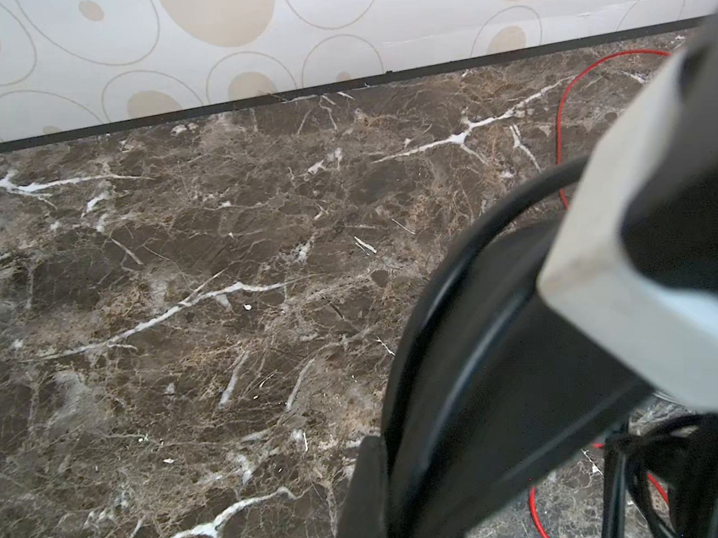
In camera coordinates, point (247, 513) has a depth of 29.2 cm.
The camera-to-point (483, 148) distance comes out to 39.1 cm.
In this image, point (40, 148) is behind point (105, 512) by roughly 11.8 cm.
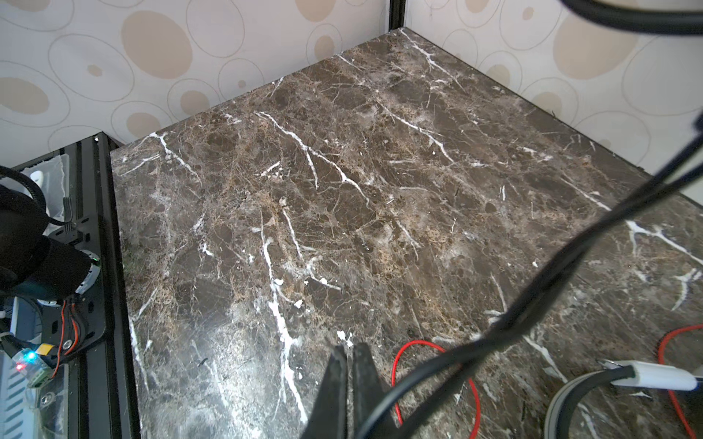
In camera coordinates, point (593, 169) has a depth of 37.1 cm.
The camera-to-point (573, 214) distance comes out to 33.6 cm.
